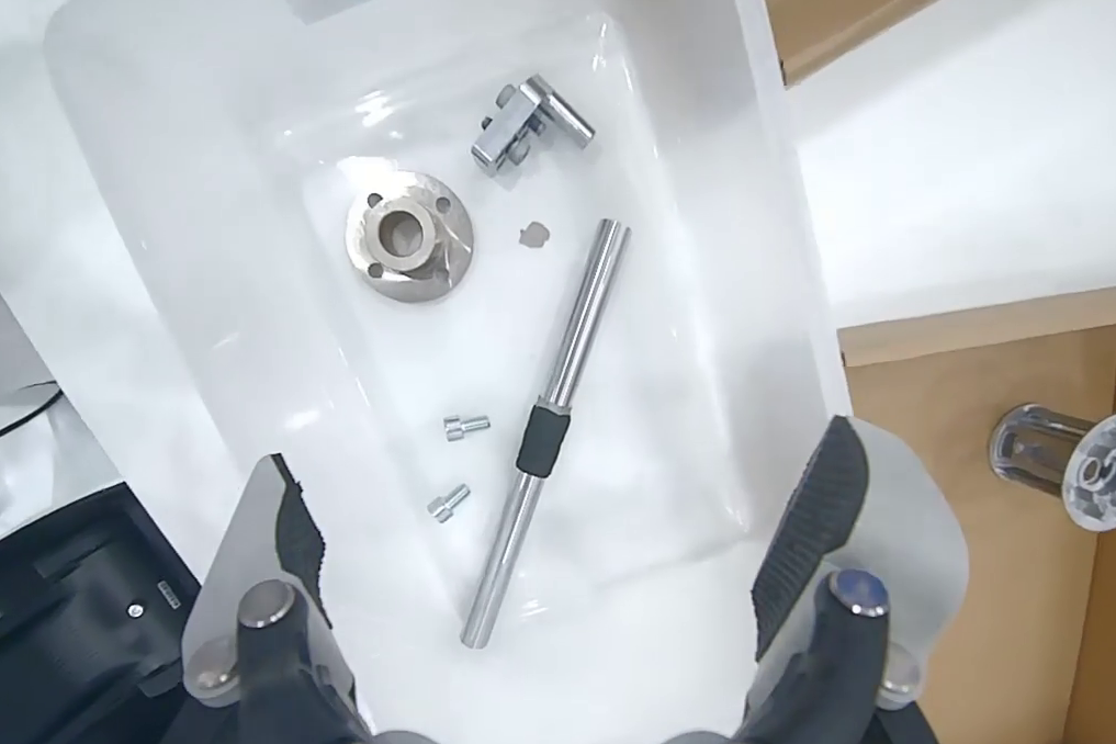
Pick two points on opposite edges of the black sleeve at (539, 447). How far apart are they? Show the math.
Physical size ~ 3.7 cm
Endpoints: (530, 476), (554, 405)
Apparent size = sqrt((554 - 530)**2 + (476 - 405)**2) = 75 px
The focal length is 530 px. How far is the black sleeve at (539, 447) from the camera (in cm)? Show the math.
Depth = focal length * physical size / apparent size = 530 * 3.7 / 75 = 26.1 cm
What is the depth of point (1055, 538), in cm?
29.7
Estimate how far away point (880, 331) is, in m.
0.247
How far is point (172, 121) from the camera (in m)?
0.186
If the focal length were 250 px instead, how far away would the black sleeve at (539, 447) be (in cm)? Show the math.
Depth = focal length * physical size / apparent size = 250 * 3.7 / 75 = 12.3 cm
